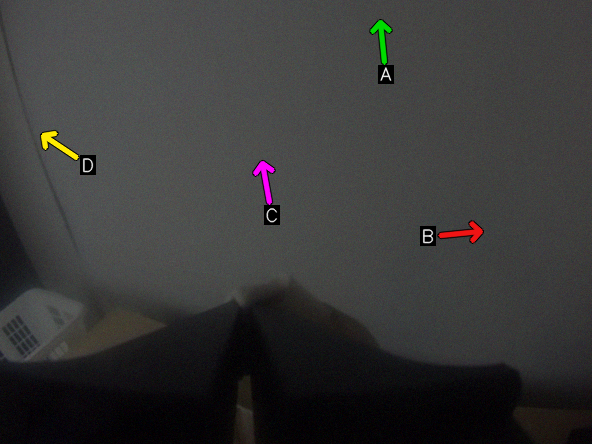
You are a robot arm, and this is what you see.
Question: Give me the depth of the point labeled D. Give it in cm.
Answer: approx. 92.5 centimetres

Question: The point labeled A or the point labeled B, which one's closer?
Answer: the point labeled A

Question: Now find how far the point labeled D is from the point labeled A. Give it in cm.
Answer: approx. 96.1 centimetres

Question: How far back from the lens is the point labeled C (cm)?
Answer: approx. 64.4 centimetres

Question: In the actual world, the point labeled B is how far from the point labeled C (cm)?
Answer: approx. 36.7 centimetres

